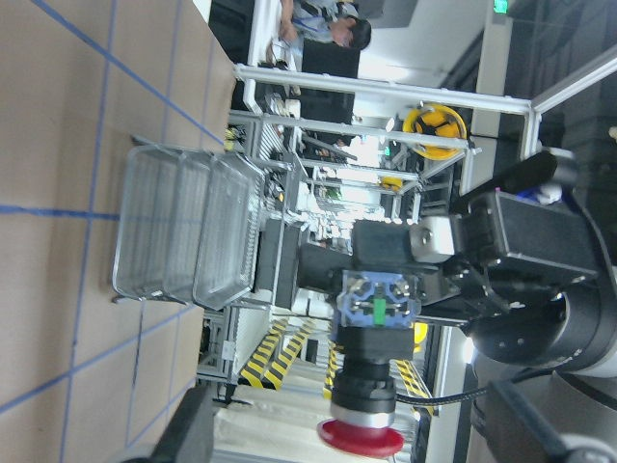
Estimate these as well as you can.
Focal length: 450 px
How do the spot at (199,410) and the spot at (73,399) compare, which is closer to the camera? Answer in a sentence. Pretty sure it's the spot at (199,410).
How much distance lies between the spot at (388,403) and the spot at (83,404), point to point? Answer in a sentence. It comes to 24.0 inches.
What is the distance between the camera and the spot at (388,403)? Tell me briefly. About 12.9 inches from the camera.
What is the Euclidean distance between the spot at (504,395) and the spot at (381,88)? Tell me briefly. About 51.4 inches apart.
